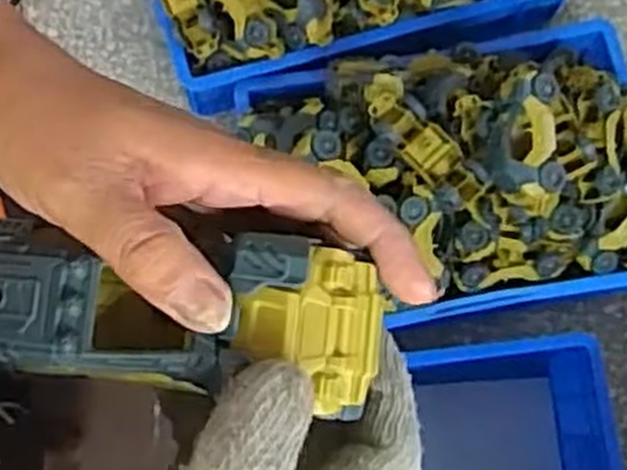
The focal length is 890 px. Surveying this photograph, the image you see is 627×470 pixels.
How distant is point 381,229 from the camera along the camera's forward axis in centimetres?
30.5

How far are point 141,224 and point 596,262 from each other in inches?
42.71

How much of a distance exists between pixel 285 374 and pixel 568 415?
1.058 m

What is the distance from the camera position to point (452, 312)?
4.092ft

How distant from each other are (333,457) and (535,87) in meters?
0.868

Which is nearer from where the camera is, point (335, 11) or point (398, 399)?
point (398, 399)

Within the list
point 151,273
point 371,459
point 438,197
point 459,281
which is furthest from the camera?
point 459,281

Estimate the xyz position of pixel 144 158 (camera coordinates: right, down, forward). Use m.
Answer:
(-0.054, -0.024, 0.281)

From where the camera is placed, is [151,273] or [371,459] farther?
[371,459]

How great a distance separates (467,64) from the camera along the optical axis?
1232 mm

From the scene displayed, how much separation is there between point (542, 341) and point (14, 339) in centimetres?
100.8

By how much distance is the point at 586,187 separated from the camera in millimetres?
1155

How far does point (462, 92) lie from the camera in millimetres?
1178

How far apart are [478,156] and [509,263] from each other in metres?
0.211

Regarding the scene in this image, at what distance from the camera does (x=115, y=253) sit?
266mm

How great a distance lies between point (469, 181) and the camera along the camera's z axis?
1.108 metres

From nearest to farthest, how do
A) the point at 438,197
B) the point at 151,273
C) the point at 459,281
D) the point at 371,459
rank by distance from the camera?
the point at 151,273
the point at 371,459
the point at 438,197
the point at 459,281

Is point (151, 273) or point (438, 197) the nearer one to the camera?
point (151, 273)

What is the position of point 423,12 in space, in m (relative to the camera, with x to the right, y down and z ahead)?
(0.162, -0.329, 1.313)

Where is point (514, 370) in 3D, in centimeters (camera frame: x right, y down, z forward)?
(29.4, 19.8, 130.8)

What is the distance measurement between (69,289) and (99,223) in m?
0.035

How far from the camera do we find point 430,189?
44.75 inches

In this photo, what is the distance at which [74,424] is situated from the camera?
0.403 meters
